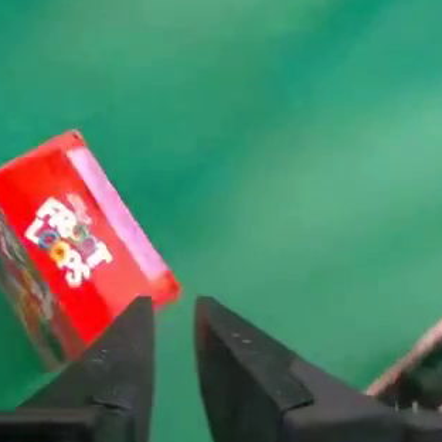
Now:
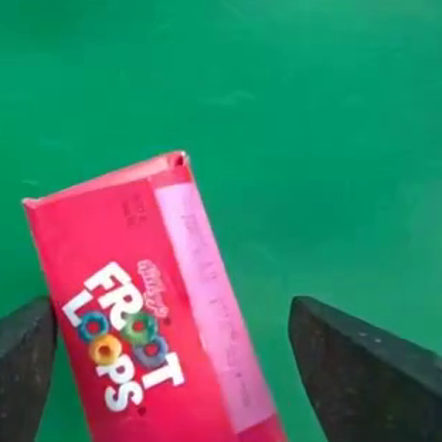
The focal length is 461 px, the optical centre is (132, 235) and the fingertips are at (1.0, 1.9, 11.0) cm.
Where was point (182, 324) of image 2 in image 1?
[104, 226]
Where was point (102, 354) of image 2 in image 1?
[59, 254]
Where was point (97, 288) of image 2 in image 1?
[45, 216]
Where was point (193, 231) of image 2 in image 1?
[96, 175]
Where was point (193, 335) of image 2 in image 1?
[112, 232]
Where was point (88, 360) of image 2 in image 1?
[50, 260]
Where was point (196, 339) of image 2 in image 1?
[114, 234]
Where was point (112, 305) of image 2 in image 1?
[57, 224]
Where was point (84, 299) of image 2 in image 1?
[38, 224]
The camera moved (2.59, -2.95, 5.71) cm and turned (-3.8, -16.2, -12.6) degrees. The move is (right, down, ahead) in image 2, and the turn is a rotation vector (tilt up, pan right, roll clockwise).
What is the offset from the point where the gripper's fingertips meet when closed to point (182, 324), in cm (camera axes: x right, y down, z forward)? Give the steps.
In image 1: (104, 226)
Lens distortion: small
With the camera's turn undone = (104, 226) rotated by (3.8, 16.2, 12.6) degrees = (241, 203)
Shift in y = 203 - 324 = -121 px
Pixels from centre = 203 - 235 = -32 px
Depth = (focal length * move down - pixels from centre * move ahead) / shift = (461 * (-2.95) - (-32) * 5.71) / (-121) = (-1359.95 - (-182.72)) / (-121) = -1177.23 / (-121) = 9.7 cm
Right of the camera = (x - centre x) * depth / focal length = (182 - 132) * 9.7 / 461 = 1.1 cm
Down from the camera = (y - centre y) * depth / focal length = (324 - 235) * 9.7 / 461 = 1.9 cm
Offset = (right, down, depth) - fingertips = (1.1, 1.9, 9.7) - (1.0, 1.9, 11.0) = (0.1, 0.0, -1.3) cm
Between the fingers? yes
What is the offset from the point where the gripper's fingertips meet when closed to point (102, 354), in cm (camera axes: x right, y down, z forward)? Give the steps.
In image 1: (59, 254)
Lens distortion: small
With the camera's turn undone = (59, 254) rotated by (3.8, 16.2, 12.6) degrees = (190, 221)
Shift in y = 221 - 354 = -133 px
Pixels from centre = 221 - 235 = -14 px
Depth = (focal length * move down - pixels from centre * move ahead) / shift = (461 * (-2.95) - (-14) * 5.71) / (-133) = (-1359.95 - (-79.94)) / (-133) = -1280.01 / (-133) = 9.6 cm
Right of the camera = (x - centre x) * depth / focal length = (102 - 132) * 9.6 / 461 = -0.6 cm
Down from the camera = (y - centre y) * depth / focal length = (354 - 235) * 9.6 / 461 = 2.5 cm
Offset = (right, down, depth) - fingertips = (-0.6, 2.5, 9.6) - (1.0, 1.9, 11.0) = (-1.6, 0.6, -1.4) cm
Between the fingers? yes
